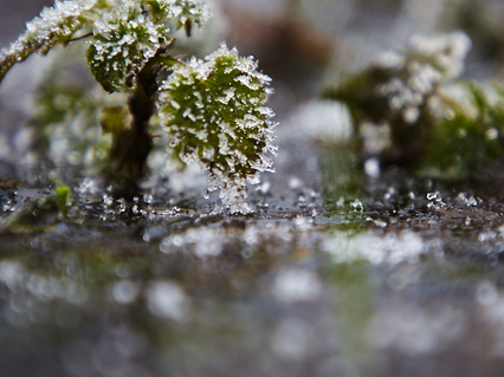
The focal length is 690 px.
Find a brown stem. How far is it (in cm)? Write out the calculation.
Pixel: (134, 136)
Opposite edges: (120, 196), (156, 54)
Span in pixels = √((156 − 120)² + (196 − 54)²) = 146 px
True span ≈ 1.5 cm
Distance = focal length × true span ÷ span in pixels = 690 × 1.5 ÷ 146 = 7.1 cm
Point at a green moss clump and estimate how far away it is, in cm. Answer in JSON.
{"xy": [441, 111], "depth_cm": 8.3}
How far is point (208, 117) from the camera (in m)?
0.060
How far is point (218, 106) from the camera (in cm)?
6.1
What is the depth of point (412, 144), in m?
0.085
